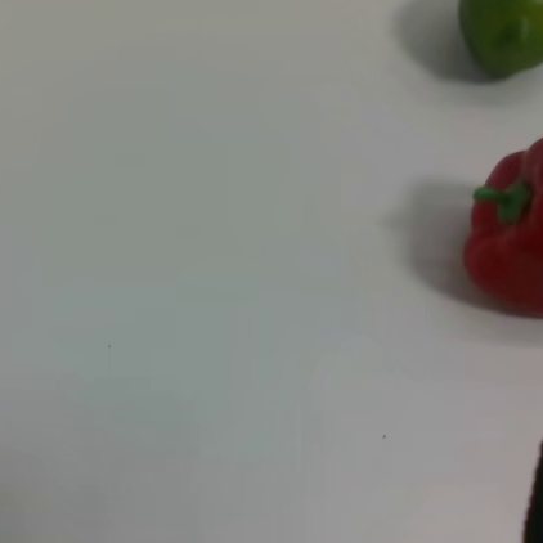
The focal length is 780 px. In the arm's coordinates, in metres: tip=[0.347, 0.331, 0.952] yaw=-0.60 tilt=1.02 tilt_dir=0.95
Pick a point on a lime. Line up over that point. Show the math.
Lime: pixel (520, 23)
Spot straight below the gripper: below the picture
Error right in the picture ≈ 0.182 m
Error up in the picture ≈ 0.309 m
Picture right, in the arm's axes = (cos(yaw), sin(yaw)) = (cos(-0.60), sin(-0.60)) = (0.825, -0.565)
Picture up, in the arm's axes = (-sin(yaw), cos(yaw)) = (0.565, 0.825)
Move = error right * picture right + error up * picture up = 0.182 * (0.825, -0.565) + 0.309 * (0.565, 0.825) = (0.325, 0.152) m
Target = tip + move = (0.347, 0.331) + (0.325, 0.152) = (0.672, 0.483) m
Distance to move = sqrt(0.325^2 + 0.152^2) = 0.359 m
Lined up before moving (within 0.02 m)? 0.359 >= 0.02, so no
